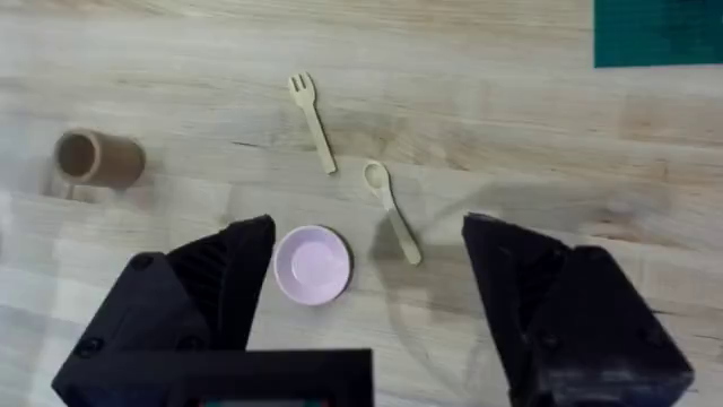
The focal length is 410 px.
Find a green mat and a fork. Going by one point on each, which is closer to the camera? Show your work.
Green mat: pixel (658, 32), depth ≈ 37.5 cm
Fork: pixel (305, 96), depth ≈ 43.5 cm
Depths: 37.5 < 43.5
Answer: green mat
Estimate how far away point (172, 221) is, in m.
0.459
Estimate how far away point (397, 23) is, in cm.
42.4
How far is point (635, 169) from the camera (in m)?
0.373
